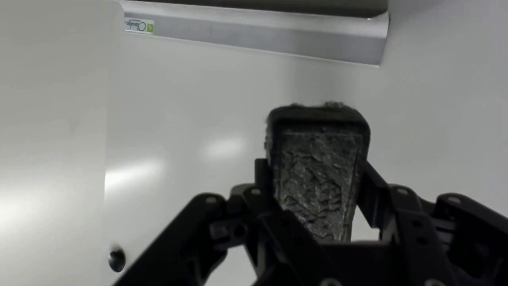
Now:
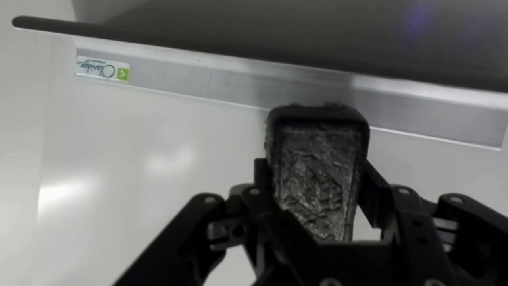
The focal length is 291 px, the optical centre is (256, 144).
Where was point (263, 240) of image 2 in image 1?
on the gripper
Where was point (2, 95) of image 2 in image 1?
[83, 52]
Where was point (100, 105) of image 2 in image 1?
[138, 50]
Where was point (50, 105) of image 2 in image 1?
[110, 55]
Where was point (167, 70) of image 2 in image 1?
[176, 20]
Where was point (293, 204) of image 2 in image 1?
moved
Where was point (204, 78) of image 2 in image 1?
[198, 23]
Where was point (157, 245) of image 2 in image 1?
on the gripper
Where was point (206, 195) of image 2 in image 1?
on the gripper
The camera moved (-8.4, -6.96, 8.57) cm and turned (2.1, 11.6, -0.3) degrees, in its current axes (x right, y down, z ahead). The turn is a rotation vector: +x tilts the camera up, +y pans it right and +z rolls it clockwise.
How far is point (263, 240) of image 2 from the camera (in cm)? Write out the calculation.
Same point in image 1: it moves with the camera, so can't triangulate
Depth ≈ 9.8 cm
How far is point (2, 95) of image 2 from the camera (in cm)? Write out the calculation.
Same point in image 1: (83, 52)
Lens distortion: small
Without the rotation = (83, 52) rotated by (-2.1, -11.6, 0.3) degrees = (-6, 49)
Parallax in y = 49 − 95 = -46 px
Pixels from centre = 49 − 144 = -95 px
Depth = (focal length × move down − pixels from centre × move ahead) / parallax = (291 × (-6.96) − (-95) × 8.57) / (-46) = (-2025.36 − (-814.15)) / (-46) = -1211.21 / (-46) = 26.3 cm
